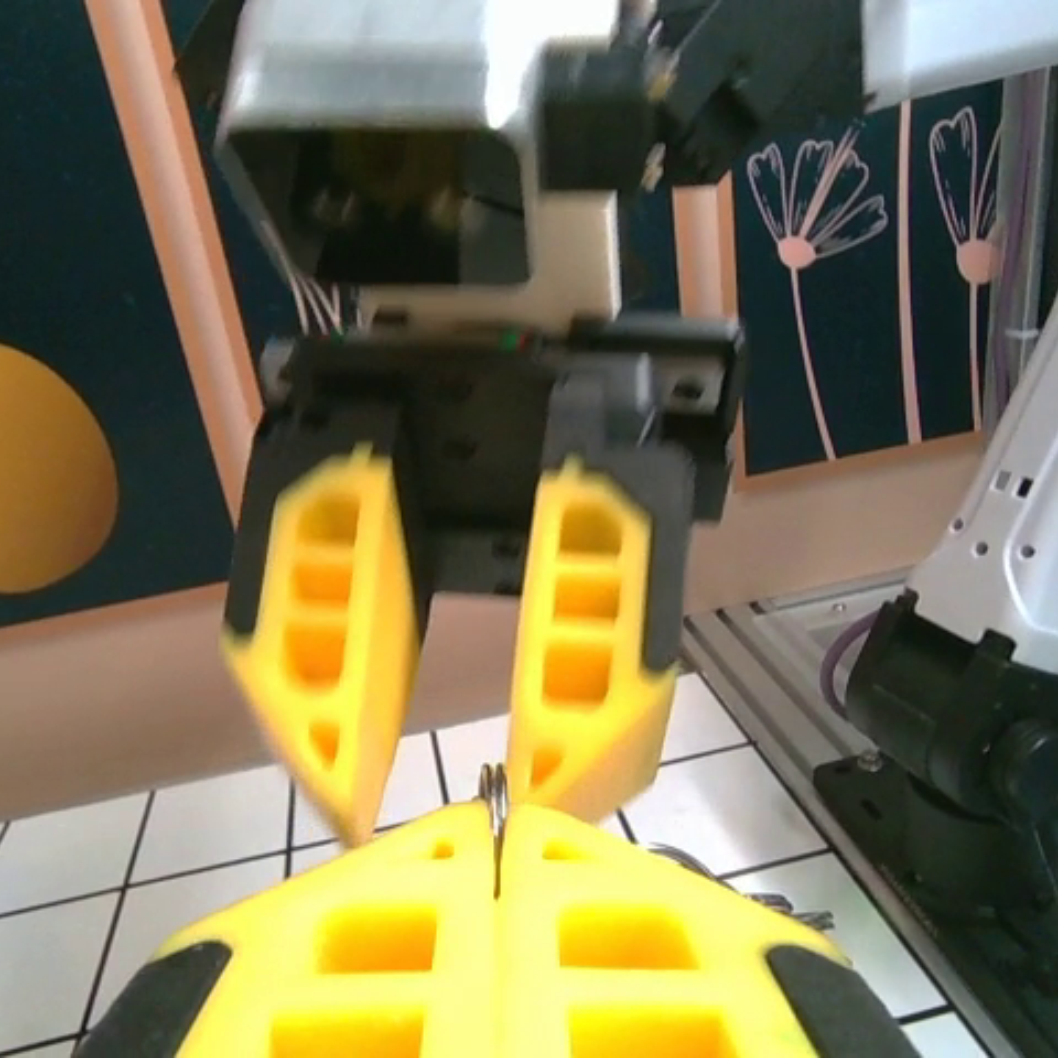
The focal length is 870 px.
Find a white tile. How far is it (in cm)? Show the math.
Pixel: (232, 816)
Endpoints: (144, 836), (286, 805)
Size in pixels = sqrt((286 - 144)^2 + (836 - 805)^2) = 145 px
Actual size: about 9.3 cm
Depth = focal length * actual size / size in pixels = 870 * 9.3 / 145 = 55.8 cm
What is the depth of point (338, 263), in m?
0.141
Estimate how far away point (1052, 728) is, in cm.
35.0
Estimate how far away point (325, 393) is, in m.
0.168
